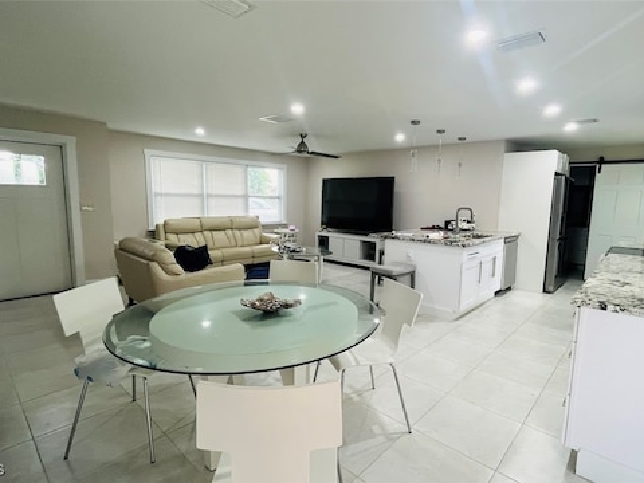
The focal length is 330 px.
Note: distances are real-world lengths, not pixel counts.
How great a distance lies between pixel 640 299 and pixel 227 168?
6698 mm

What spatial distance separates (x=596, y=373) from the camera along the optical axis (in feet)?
4.77

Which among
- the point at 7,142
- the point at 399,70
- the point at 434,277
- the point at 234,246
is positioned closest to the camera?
the point at 399,70

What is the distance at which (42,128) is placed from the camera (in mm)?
4558

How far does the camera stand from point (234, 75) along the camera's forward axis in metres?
2.87

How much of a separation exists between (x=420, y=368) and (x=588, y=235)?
16.1 feet

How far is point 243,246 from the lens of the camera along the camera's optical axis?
633 cm

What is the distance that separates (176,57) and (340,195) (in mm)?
4771

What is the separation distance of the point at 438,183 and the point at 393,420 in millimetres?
4672

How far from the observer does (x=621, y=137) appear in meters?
4.41

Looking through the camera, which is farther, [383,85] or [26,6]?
[383,85]

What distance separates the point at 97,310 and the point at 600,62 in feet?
12.2

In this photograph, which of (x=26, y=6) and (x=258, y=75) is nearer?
(x=26, y=6)

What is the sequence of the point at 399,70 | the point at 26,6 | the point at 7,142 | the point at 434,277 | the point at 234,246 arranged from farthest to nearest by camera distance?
the point at 234,246 → the point at 7,142 → the point at 434,277 → the point at 399,70 → the point at 26,6

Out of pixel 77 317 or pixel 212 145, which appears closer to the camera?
pixel 77 317

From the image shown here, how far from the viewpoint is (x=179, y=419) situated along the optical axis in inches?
83.8

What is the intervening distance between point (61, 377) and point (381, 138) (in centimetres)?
484

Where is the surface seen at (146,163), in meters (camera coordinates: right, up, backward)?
(-2.92, 1.33, -5.98)

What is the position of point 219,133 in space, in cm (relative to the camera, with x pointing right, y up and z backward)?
(-158, 171, -546)

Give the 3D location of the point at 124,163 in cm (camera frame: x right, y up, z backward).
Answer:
(-317, 128, -578)

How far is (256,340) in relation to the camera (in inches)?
61.6

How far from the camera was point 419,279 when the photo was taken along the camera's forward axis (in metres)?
3.92

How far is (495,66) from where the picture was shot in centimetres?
230
